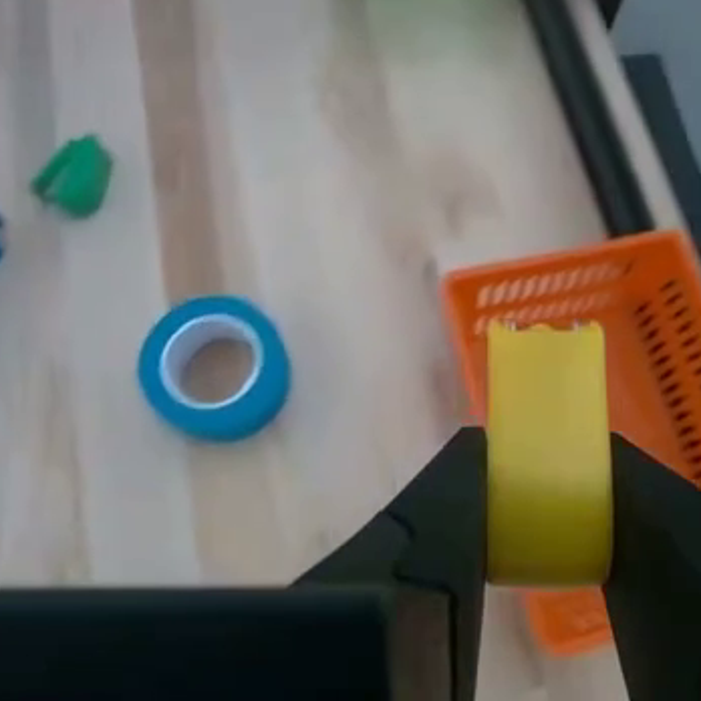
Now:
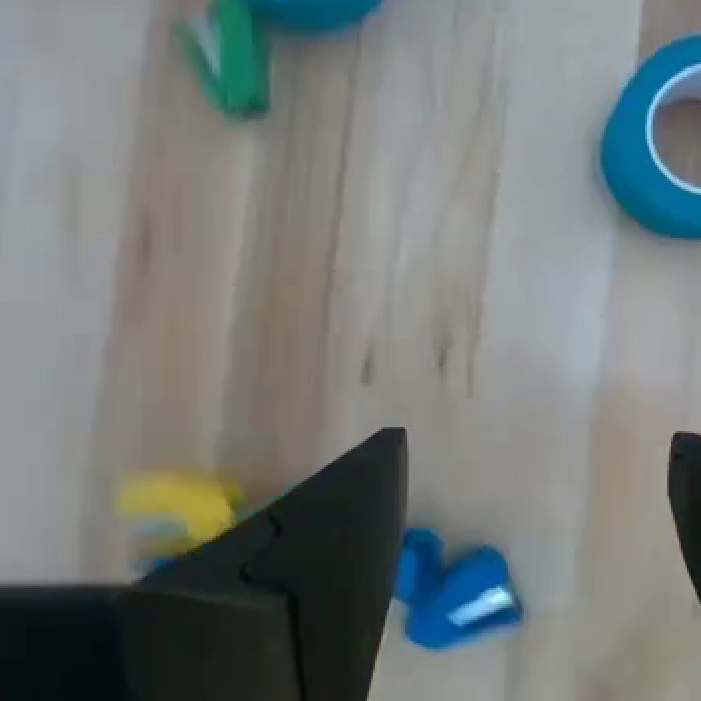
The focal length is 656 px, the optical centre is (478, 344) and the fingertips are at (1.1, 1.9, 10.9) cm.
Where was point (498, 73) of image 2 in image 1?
[59, 365]
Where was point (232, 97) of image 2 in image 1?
out of view
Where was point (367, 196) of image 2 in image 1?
out of view
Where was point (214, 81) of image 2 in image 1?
out of view
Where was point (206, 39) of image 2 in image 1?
out of view
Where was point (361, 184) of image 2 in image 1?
out of view
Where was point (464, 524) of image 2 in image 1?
out of view
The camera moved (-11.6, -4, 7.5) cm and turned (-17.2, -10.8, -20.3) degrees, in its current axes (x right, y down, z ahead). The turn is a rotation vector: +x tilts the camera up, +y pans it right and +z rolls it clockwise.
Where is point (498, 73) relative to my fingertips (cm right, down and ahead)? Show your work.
Same point in image 1: (59, 365)
Lens distortion: small
With the camera's turn undone = (59, 365) rotated by (17.2, 10.8, 20.3) degrees = (245, 51)
Disparity in x = 245 − 498 = -253 px
Pixels from centre = 245 − 478 = -233 px
Depth = (focal length × move right − pixels from centre × move ahead) ÷ disparity = (656 × (-11.6) − (-233) × 7.5) ÷ (-253) = (-7609.6 − (-1747.5)) ÷ (-253) = -5862.1 ÷ (-253) = 23.2 cm
Right of the camera = (x − centre x) × depth ÷ focal length = (498 − 478) × 23.2 ÷ 656 = 0.7 cm
Down from the camera = (y − centre y) × depth ÷ focal length = (73 − 344) × 23.2 ÷ 656 = -9.6 cm
Offset = (right, down, depth) − fingertips = (0.7, -9.6, 23.2) − (1.1, 1.9, 10.9) = (-0.4, -11.5, 12.3) cm
Between the fingers? no
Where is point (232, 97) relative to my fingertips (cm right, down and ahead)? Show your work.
Same point in image 1: out of view, so can't triangulate
Depth ≈ 21.7 cm
Right of the camera = (x − centre x) × depth ÷ focal length = (232 − 478) × 21.7 ÷ 656 = -8.1 cm
Down from the camera = (y − centre y) × depth ÷ focal length = (97 − 344) × 21.7 ÷ 656 = -8.2 cm
Offset = (right, down, depth) − fingertips = (-8.1, -8.2, 21.7) − (1.1, 1.9, 10.9) = (-9.2, -10.1, 10.8) cm
Between the fingers? no
